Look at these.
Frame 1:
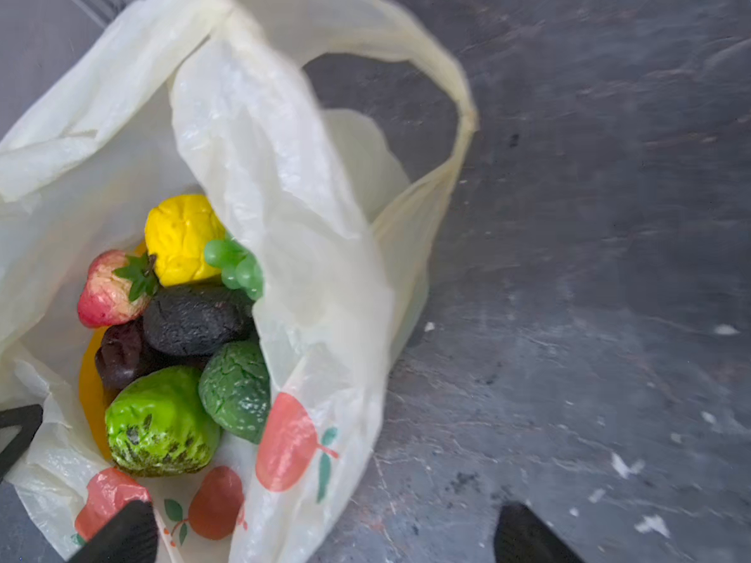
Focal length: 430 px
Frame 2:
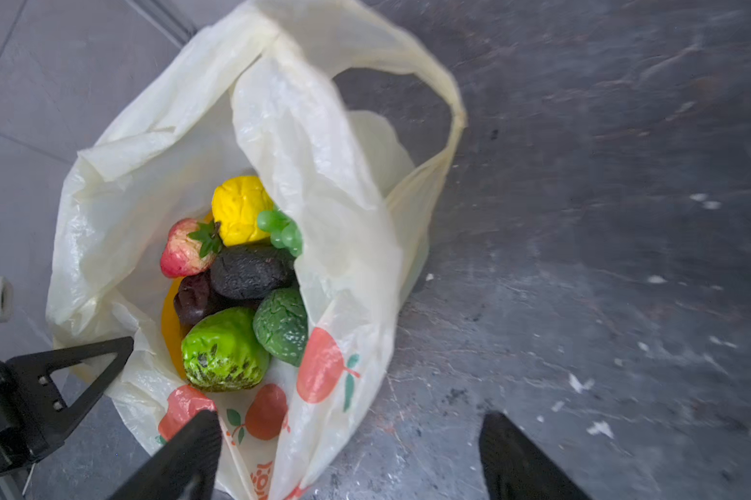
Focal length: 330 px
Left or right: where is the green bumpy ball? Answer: left
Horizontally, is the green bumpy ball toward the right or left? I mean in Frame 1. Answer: left
